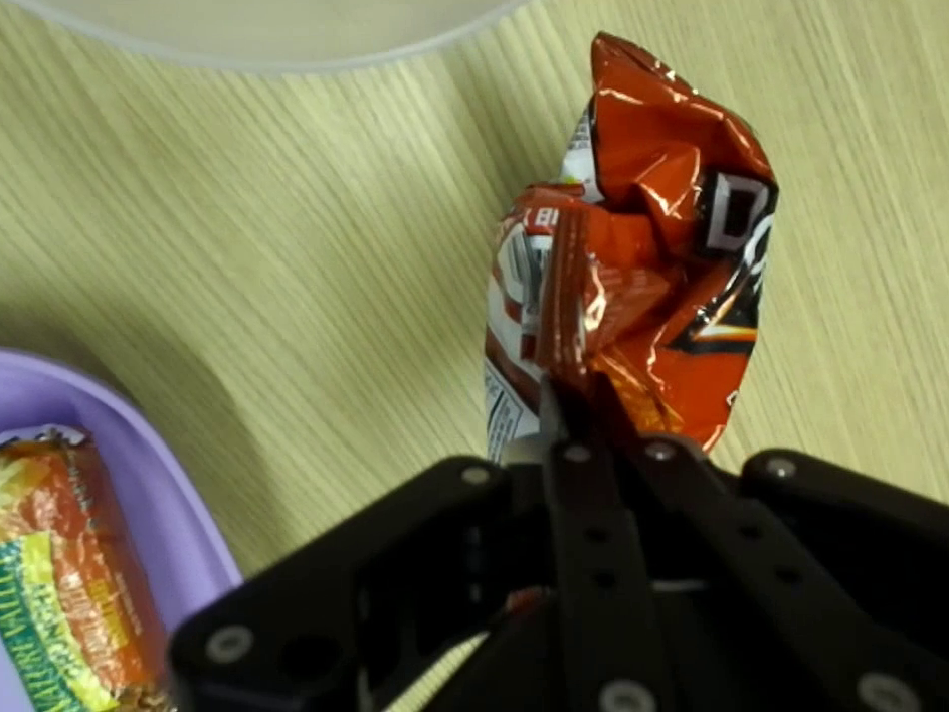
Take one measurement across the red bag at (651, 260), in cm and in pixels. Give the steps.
True size ≈ 6.0 cm
Endpoints: (498, 238), (762, 277)
Size in pixels = √((762 − 498)² + (277 − 238)²) = 267 px
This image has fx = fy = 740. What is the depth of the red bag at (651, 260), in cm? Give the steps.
Distance from the camera = focal length × true size ÷ size in pixels = 740 × 6.0 ÷ 267 = 16.6 cm
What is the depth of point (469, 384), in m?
0.28
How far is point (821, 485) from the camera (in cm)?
11.7
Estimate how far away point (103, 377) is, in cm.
24.2
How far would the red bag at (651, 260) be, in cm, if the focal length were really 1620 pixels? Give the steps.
Distance from the camera = focal length × true size ÷ size in pixels = 1620 × 6.0 ÷ 267 = 36.4 cm
